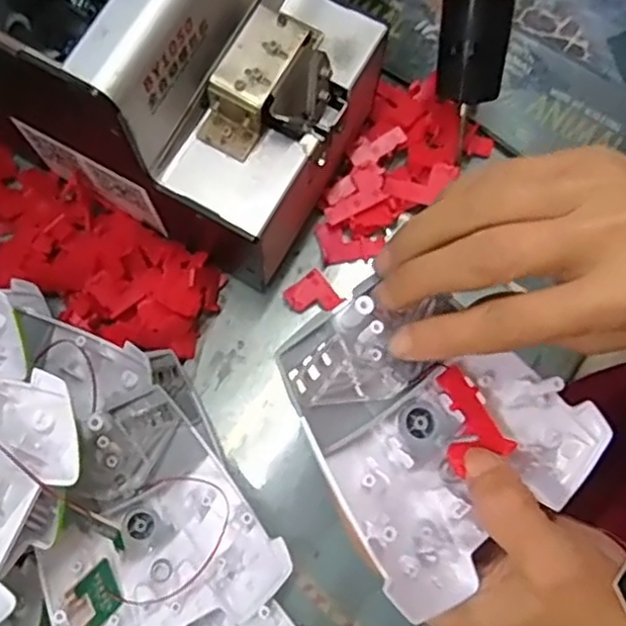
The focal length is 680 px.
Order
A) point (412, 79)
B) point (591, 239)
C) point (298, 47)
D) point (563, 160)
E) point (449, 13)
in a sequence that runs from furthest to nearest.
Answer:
1. point (412, 79)
2. point (449, 13)
3. point (298, 47)
4. point (563, 160)
5. point (591, 239)

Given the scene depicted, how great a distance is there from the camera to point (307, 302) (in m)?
0.363

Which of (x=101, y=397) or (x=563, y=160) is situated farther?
(x=101, y=397)

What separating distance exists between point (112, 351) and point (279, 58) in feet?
0.498

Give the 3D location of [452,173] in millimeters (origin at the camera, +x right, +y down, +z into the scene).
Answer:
(74, -74, 368)

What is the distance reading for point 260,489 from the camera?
1.131ft

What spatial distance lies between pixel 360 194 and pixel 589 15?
186mm

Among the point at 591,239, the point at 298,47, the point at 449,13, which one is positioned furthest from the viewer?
the point at 449,13

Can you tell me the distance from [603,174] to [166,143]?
17.6 cm

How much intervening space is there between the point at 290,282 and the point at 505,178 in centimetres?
16.7

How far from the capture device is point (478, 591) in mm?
243

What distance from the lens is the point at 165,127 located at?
0.295m

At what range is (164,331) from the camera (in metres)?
0.350

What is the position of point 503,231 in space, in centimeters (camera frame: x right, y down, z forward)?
(5.9, -2.5, 21.6)

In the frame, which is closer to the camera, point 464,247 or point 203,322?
point 464,247

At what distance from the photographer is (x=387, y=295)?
0.240 metres

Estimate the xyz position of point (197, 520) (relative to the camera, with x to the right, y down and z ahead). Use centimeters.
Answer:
(-5.3, 9.5, 30.6)

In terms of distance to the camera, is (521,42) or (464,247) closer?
(464,247)

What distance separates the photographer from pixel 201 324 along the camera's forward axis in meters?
0.367

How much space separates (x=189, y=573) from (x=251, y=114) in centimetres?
20.2

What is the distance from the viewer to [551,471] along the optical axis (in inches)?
10.34

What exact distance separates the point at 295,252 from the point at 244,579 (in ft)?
0.571

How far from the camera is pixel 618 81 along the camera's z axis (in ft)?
1.343
